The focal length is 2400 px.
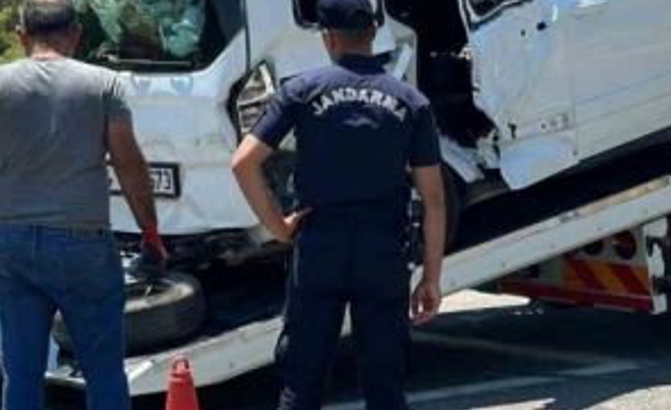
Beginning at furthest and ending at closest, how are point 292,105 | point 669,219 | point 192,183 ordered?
point 669,219, point 192,183, point 292,105

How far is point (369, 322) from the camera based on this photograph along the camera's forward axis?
293 inches

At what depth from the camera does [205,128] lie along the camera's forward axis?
9.80m

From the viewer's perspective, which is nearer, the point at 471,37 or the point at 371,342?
the point at 371,342

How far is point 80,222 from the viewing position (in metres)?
8.04

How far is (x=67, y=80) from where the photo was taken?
26.5 ft

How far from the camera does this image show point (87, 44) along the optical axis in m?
10.3

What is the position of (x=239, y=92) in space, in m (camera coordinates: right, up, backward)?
(-0.39, 0.46, -9.87)

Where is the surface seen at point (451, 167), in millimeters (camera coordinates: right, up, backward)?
(500, 161, -10359)

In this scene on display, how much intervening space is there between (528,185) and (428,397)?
1.07 meters

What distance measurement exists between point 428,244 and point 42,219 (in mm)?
1311

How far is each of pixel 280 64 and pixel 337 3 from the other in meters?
2.47

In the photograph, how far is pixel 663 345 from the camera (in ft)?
38.3

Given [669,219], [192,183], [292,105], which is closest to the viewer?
[292,105]

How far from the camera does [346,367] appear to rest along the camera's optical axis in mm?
11076

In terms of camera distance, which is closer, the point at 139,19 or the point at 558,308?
the point at 139,19

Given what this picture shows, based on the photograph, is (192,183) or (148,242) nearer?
(148,242)

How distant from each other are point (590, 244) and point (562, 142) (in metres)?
0.62

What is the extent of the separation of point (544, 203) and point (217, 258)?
1.60 metres

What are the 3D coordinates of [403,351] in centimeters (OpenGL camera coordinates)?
(21, -46, -751)

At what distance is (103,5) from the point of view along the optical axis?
33.8 ft

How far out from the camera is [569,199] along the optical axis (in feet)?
35.7

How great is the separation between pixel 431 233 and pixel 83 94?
1.29 meters
